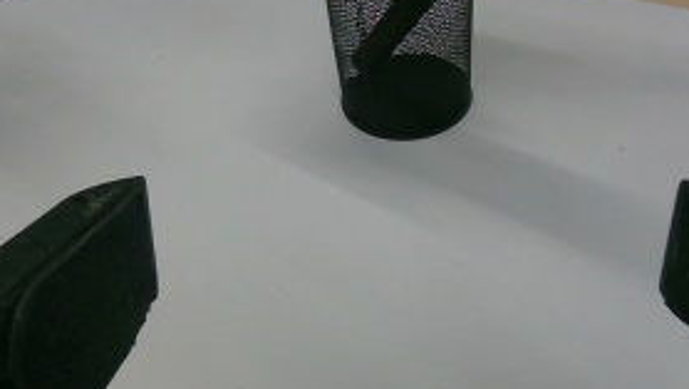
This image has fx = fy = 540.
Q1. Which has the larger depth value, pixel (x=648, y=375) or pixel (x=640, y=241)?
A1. In terms of distance to the camera, between pixel (x=648, y=375) and pixel (x=640, y=241) the larger belongs to pixel (x=640, y=241).

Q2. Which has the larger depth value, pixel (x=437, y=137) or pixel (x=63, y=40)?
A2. In terms of distance to the camera, between pixel (x=437, y=137) and pixel (x=63, y=40) the larger belongs to pixel (x=63, y=40).

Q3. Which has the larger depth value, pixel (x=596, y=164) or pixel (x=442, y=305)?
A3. In terms of distance to the camera, between pixel (x=596, y=164) and pixel (x=442, y=305) the larger belongs to pixel (x=596, y=164).

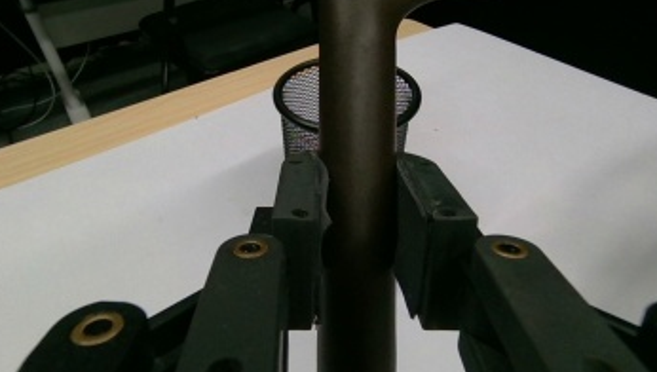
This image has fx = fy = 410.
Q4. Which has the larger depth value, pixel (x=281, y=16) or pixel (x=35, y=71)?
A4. In terms of distance to the camera, between pixel (x=281, y=16) and pixel (x=35, y=71) the larger belongs to pixel (x=35, y=71).

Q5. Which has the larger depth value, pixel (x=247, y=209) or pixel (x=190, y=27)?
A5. In terms of distance to the camera, between pixel (x=247, y=209) and pixel (x=190, y=27) the larger belongs to pixel (x=190, y=27).

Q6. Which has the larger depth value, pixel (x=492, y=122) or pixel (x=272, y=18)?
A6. In terms of distance to the camera, between pixel (x=492, y=122) and pixel (x=272, y=18) the larger belongs to pixel (x=272, y=18).

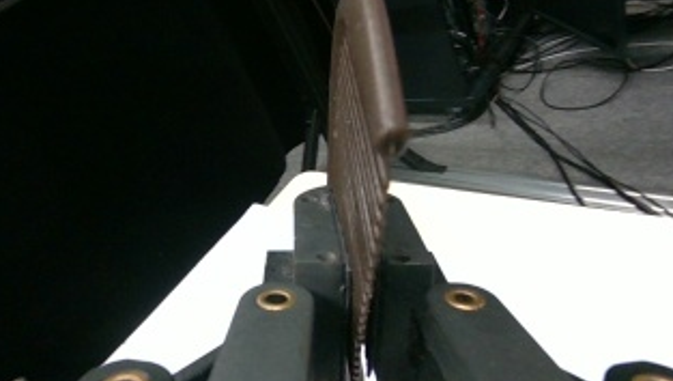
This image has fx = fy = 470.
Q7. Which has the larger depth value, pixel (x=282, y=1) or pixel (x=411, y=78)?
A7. In terms of distance to the camera, between pixel (x=282, y=1) and pixel (x=411, y=78) the larger belongs to pixel (x=411, y=78).

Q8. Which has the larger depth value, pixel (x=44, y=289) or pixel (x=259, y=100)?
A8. In terms of distance to the camera, between pixel (x=44, y=289) and pixel (x=259, y=100) the larger belongs to pixel (x=259, y=100).

